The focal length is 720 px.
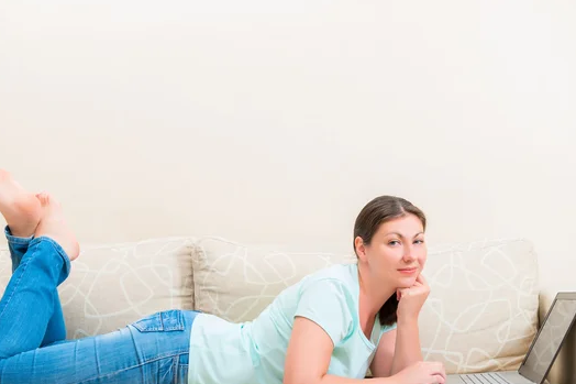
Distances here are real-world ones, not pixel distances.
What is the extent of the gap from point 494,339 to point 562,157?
2.57 feet

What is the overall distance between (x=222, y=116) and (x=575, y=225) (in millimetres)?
1272

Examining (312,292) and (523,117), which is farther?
(523,117)

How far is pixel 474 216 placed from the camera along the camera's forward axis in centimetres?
249

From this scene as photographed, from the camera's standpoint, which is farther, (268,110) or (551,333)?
(268,110)

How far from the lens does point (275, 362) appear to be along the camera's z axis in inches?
70.9

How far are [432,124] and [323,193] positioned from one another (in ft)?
1.46

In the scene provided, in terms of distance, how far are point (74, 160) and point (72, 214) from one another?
7.7 inches

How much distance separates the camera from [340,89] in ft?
8.36

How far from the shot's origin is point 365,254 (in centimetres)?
182

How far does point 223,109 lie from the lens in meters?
2.58

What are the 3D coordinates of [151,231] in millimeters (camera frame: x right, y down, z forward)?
(-486, 141, 2571)

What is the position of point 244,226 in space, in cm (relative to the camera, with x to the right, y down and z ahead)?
(-15, 12, 254)

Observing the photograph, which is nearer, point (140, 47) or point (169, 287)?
point (169, 287)

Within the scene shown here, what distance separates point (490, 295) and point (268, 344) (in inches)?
27.0

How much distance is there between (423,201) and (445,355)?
2.13ft

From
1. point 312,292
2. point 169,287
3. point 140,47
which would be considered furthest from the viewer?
point 140,47

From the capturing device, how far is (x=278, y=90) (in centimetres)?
256

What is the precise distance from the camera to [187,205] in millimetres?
2564

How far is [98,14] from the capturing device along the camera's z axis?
8.64 ft

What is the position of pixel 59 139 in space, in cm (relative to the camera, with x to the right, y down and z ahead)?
(-83, -19, 262)

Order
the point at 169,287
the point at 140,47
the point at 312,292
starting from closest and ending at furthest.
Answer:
the point at 312,292, the point at 169,287, the point at 140,47

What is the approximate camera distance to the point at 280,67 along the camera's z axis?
101 inches
